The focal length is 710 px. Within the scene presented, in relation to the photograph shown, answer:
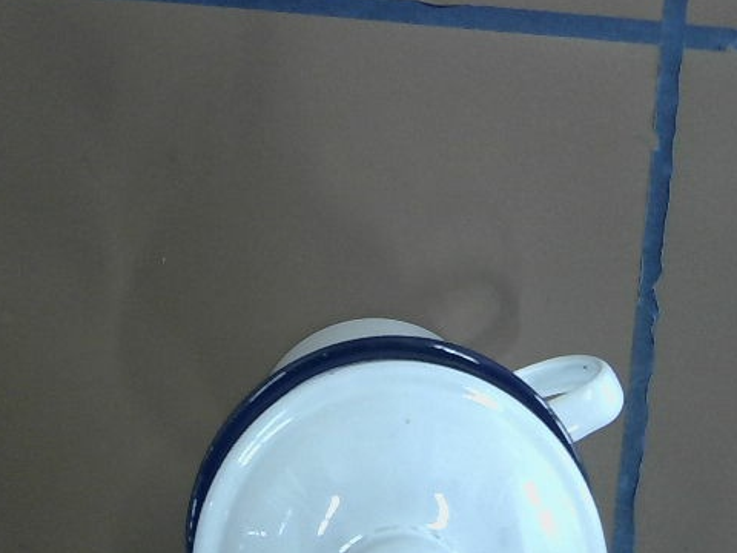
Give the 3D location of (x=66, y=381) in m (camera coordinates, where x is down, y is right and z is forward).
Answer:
(0.042, -0.121, 0.286)

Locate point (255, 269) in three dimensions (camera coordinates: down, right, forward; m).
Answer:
(-0.003, -0.046, 0.287)

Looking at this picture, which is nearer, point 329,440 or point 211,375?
point 329,440

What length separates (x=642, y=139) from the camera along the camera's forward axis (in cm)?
29.1

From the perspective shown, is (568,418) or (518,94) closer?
(568,418)

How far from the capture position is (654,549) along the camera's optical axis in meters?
0.30

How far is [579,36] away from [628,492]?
188 mm

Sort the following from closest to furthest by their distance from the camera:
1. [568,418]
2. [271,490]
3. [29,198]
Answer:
[271,490]
[568,418]
[29,198]

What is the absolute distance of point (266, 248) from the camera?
0.29 metres

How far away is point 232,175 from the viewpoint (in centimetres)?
28.4

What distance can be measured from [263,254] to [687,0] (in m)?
0.20

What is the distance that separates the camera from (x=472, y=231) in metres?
0.29

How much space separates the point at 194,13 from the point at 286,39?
38 millimetres

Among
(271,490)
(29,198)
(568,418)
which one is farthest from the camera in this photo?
(29,198)

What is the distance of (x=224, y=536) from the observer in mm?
173

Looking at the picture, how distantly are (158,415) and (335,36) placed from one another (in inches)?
6.63

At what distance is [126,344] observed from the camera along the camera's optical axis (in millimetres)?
286

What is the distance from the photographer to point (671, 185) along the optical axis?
0.958 ft

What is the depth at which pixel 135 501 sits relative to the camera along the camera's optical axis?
0.29 meters

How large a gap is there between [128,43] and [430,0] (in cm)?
12.2

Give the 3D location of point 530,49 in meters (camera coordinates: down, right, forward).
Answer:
(-0.091, 0.065, 0.287)

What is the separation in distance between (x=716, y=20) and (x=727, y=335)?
5.05 inches
